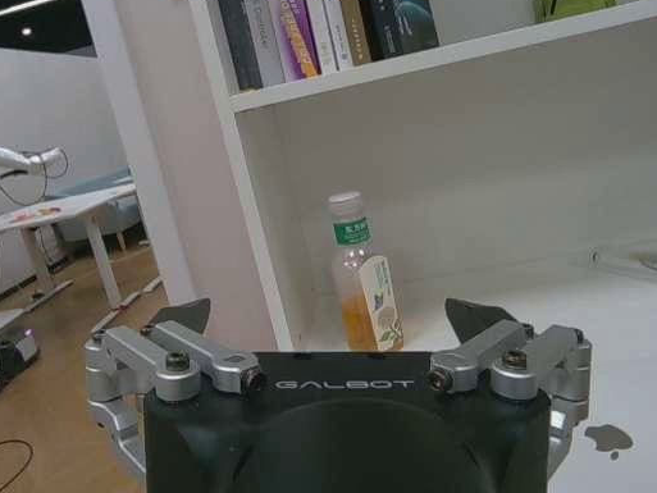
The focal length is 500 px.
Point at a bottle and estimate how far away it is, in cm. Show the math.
Pixel: (361, 275)
Opposite edges: (333, 279), (388, 267)
Apparent size = sqrt((388 - 333)**2 + (279 - 267)**2) = 56 px
Physical size ~ 6.6 cm
Depth = focal length * physical size / apparent size = 500 * 6.6 / 56 = 58.9 cm
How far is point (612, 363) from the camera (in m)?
0.484
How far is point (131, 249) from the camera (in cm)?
487.2
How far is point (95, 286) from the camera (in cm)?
386.0
